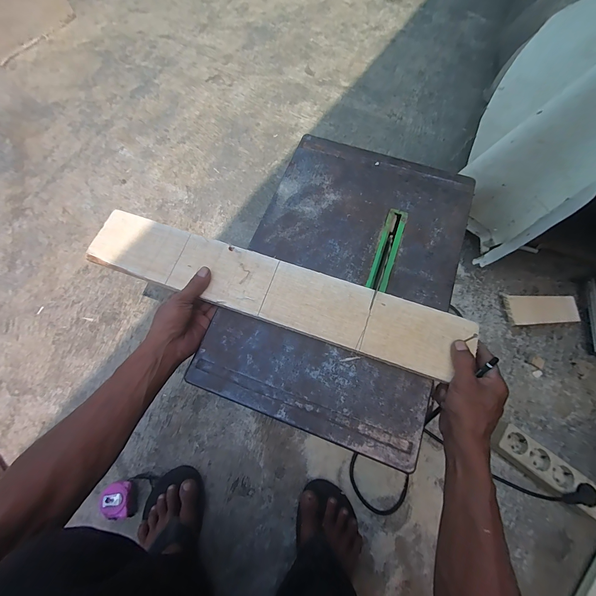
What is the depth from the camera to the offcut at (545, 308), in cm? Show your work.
Edges: (504, 310), (578, 310)
Physical size across the view ≈ 17.0 cm
Size in the image = 578 - 504 = 74 px
Focal length ≈ 290 px
Distance = focal length * physical size / size in the image = 290 * 17.0 / 74 = 66.6 cm
